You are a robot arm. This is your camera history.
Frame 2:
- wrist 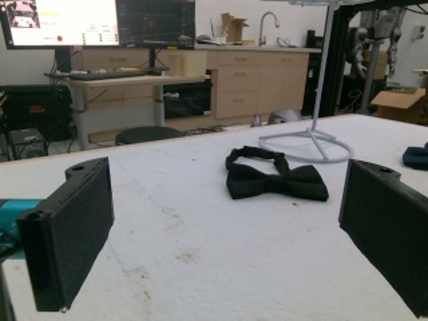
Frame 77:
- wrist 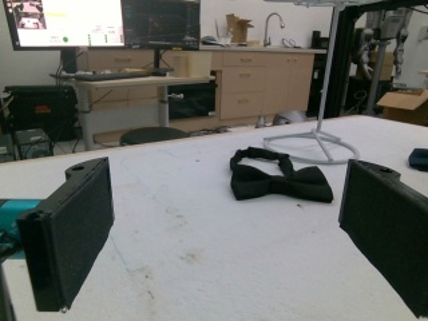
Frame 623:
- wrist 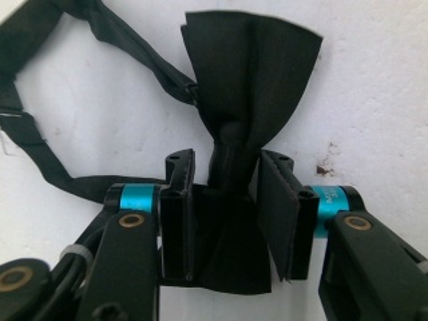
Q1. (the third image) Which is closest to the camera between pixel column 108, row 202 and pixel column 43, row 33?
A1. Pixel column 108, row 202.

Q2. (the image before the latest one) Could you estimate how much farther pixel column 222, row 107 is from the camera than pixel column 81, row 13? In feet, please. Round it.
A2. Around 5 feet.

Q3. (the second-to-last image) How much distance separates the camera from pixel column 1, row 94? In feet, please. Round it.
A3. Around 8 feet.

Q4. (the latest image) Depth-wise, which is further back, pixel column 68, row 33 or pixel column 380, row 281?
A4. Pixel column 68, row 33.

